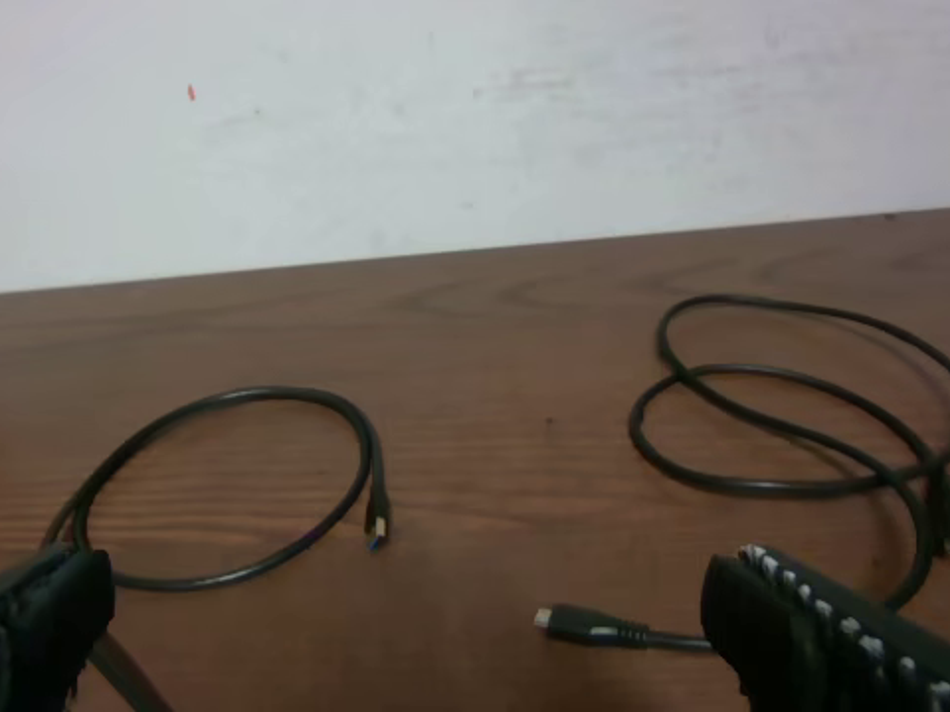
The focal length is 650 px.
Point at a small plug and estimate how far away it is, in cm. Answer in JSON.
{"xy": [574, 623], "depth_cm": 27.0}
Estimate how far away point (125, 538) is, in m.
0.348
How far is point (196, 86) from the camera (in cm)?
55.2
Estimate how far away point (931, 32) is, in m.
0.518
